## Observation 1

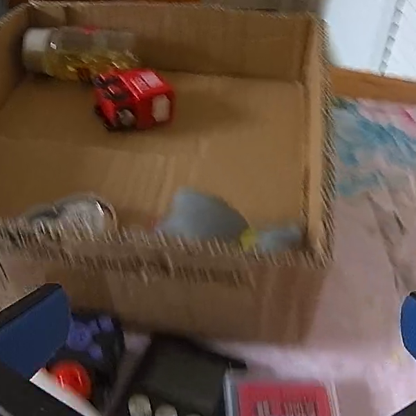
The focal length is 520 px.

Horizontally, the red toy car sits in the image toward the left.
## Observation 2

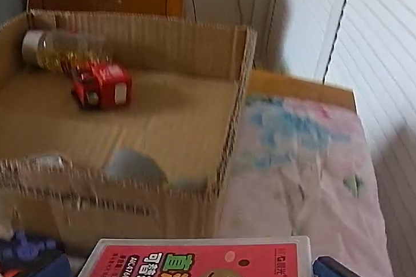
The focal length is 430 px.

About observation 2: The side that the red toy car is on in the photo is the left.
